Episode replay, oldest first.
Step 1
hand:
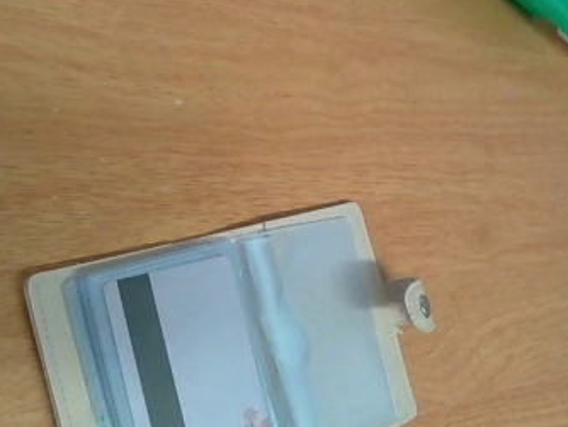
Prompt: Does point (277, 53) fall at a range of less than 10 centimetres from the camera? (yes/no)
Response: No

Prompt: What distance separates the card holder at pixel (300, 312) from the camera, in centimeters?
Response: 28 centimetres

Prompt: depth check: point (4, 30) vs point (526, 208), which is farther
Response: Point (526, 208)

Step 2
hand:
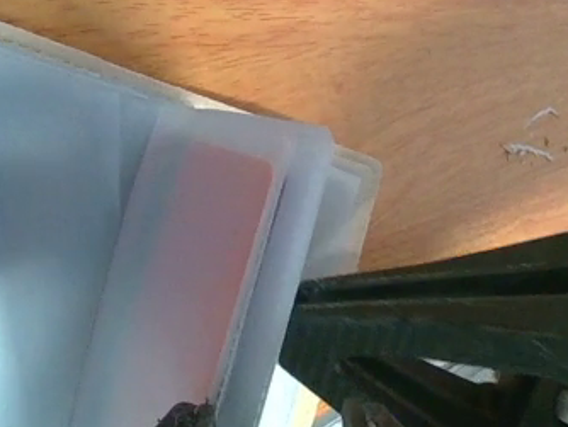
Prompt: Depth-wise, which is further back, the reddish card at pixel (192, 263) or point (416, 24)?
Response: Point (416, 24)

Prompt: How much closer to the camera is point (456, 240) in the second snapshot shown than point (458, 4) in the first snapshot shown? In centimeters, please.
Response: 15 centimetres

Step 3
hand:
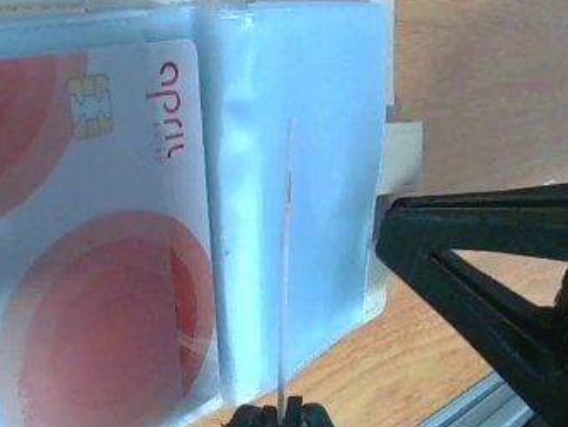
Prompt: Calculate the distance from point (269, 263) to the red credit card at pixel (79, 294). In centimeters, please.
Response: 5 centimetres

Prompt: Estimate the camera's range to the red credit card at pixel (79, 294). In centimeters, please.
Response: 13 centimetres

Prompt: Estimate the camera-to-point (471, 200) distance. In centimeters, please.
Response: 19 centimetres

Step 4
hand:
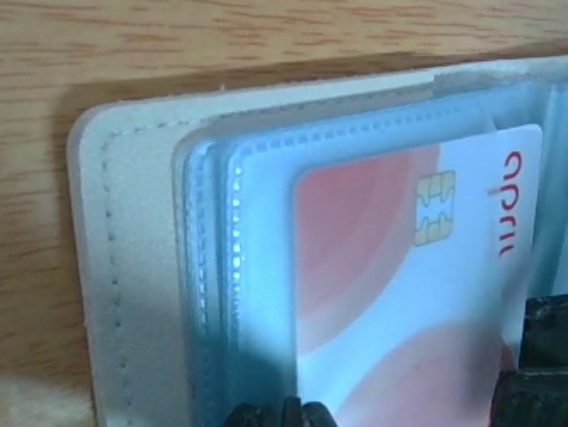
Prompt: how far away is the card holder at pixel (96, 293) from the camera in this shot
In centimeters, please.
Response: 8 centimetres

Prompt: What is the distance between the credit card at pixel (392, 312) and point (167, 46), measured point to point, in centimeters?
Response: 5 centimetres

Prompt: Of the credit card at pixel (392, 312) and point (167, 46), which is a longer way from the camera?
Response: The credit card at pixel (392, 312)

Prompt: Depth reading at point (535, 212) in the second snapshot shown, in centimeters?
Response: 30 centimetres

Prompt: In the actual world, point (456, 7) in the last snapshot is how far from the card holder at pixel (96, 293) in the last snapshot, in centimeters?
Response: 7 centimetres

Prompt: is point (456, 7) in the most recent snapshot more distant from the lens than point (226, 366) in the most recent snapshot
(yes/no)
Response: Yes

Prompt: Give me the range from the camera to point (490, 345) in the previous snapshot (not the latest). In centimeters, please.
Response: 19 centimetres

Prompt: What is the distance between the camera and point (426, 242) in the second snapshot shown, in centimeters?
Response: 24 centimetres

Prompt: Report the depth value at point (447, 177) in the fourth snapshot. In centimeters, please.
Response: 10 centimetres

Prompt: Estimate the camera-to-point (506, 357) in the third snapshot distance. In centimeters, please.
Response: 18 centimetres

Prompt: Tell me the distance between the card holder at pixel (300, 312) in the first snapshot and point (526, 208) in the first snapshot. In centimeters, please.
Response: 19 centimetres

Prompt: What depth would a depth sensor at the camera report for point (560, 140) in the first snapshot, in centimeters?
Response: 44 centimetres

